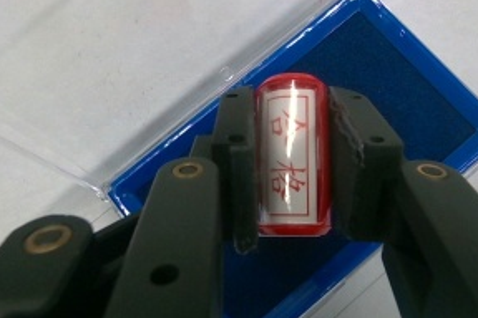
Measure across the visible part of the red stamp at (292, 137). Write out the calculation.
Real size: about 4.7 cm
Edges: (291, 73), (295, 235)
Size in the image = sqrt((295 - 291)^2 + (235 - 73)^2) = 162 px
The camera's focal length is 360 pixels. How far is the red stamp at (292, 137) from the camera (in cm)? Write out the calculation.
Distance from the camera = focal length * real size / size in the image = 360 * 4.7 / 162 = 10.4 cm
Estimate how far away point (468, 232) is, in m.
0.062
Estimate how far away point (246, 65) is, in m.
0.161
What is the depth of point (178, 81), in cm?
16.1
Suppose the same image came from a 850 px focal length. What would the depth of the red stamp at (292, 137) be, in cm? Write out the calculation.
Distance from the camera = focal length * real size / size in the image = 850 * 4.7 / 162 = 24.7 cm
